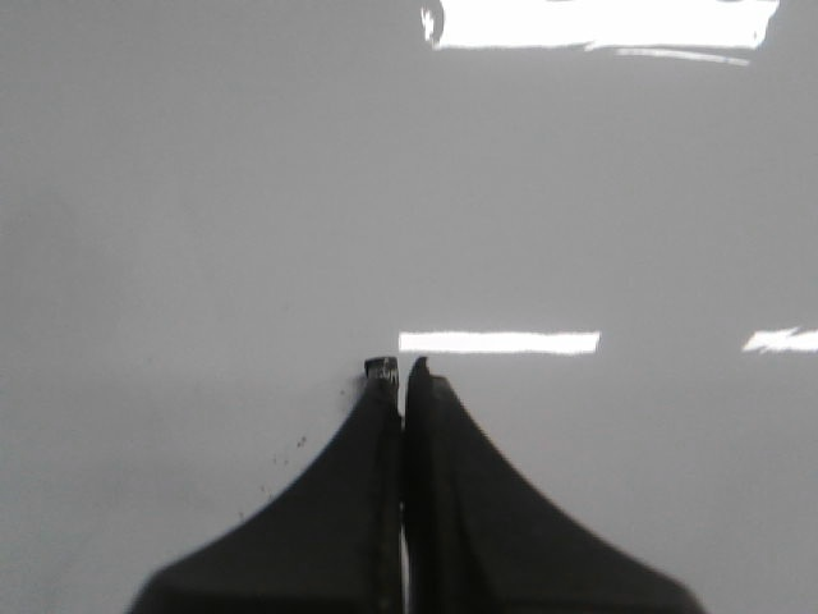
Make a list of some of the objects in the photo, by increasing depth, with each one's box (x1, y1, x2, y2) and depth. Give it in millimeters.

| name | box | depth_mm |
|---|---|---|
| small black object | [132, 358, 403, 614] | 65 |
| small black object | [404, 359, 703, 614] | 69 |

